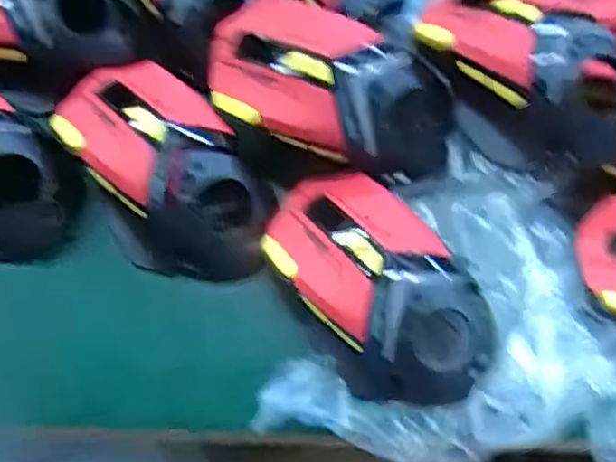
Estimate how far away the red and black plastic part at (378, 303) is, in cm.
29.3
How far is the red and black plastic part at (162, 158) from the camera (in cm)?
31.5
